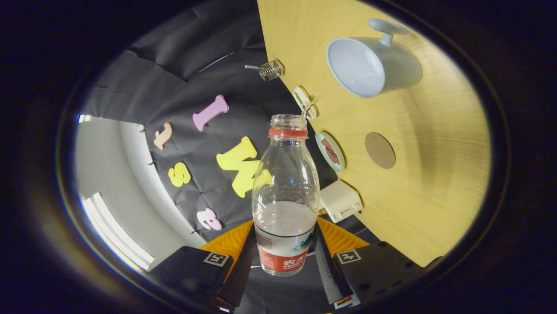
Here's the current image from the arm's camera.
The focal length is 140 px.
Question: Checking: how far is the bottle at x=285, y=196 from my camera right now, in centimetres?
Answer: Approx. 10.0 cm.

Question: the camera and the spot at pixel x=264, y=88 less than 49 cm apart? True or false?
Answer: False.

Question: Along the viewing direction, how far away is the spot at pixel x=388, y=162, in centimetres?
Answer: Approx. 28.9 cm.

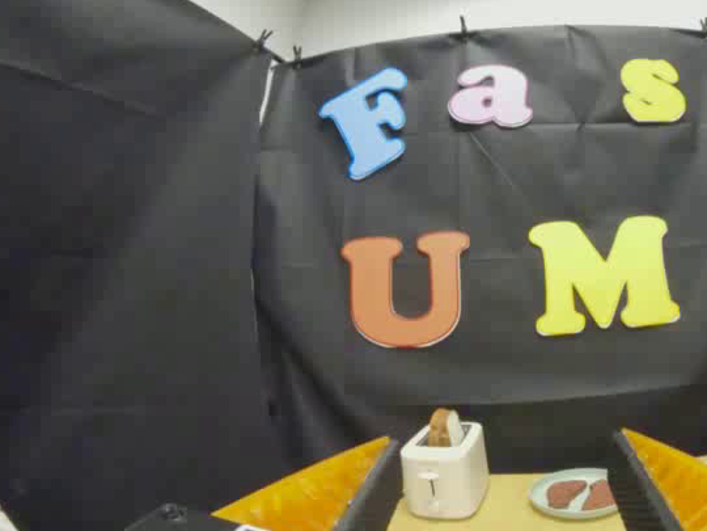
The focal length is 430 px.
Question: Checking: how far is the spot at pixel x=389, y=62 from my camera right now, in centimetres?
Answer: Approx. 126.0 cm.

Question: the camera and the spot at pixel x=204, y=104 less than 50 cm apart? True or false?
Answer: False.

Question: Along the viewing direction, how far away is the spot at pixel x=337, y=185, in centimetres?
Answer: Approx. 120.1 cm.

